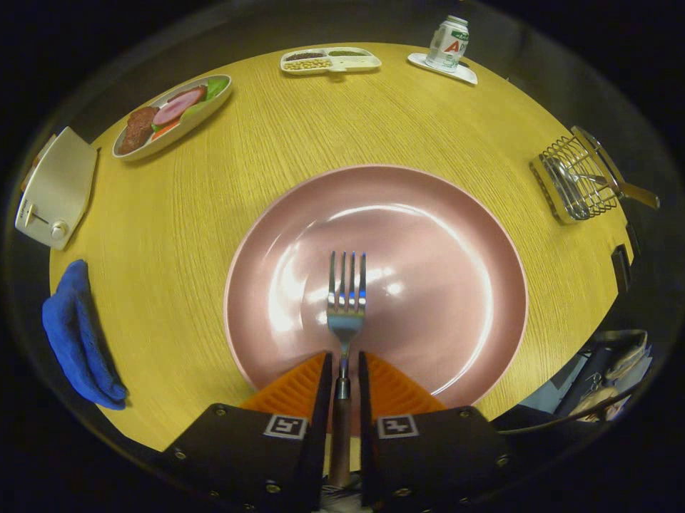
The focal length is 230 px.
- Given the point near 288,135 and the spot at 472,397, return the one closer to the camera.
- the spot at 472,397
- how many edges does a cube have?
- 12 edges
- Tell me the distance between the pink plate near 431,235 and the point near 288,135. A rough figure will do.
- 166 millimeters
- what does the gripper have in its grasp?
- a fork
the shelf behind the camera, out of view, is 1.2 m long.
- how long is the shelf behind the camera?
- 1.2 m
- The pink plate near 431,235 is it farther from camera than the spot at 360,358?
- yes
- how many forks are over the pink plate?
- there's one fork over the pink plate.
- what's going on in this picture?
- a gripper with orange fingers holds a fork over a pink plate on a wooden table, with a toaster, a blue cloth, a wire basket and some food dishes around it.
